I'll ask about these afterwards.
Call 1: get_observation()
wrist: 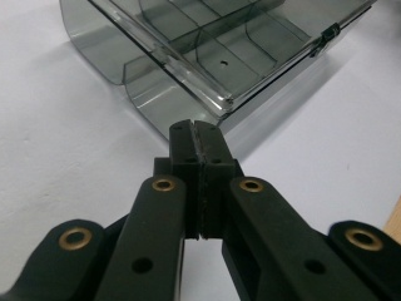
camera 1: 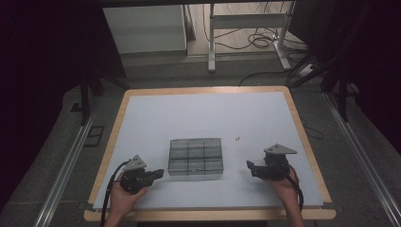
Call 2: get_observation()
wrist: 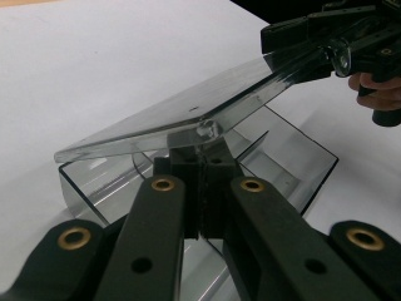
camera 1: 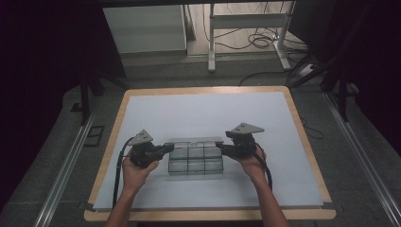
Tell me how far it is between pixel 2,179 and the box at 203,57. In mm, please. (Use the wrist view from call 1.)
147
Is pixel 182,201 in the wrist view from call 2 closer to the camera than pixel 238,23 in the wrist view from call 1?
Yes
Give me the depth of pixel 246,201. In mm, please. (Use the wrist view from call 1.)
71
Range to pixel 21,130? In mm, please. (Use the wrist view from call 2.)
212
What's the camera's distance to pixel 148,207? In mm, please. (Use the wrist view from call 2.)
68
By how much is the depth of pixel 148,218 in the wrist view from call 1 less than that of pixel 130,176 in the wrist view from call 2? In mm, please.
153
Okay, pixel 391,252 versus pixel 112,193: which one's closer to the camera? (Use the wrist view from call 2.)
pixel 391,252
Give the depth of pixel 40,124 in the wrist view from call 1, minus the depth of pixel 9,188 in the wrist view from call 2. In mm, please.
-41
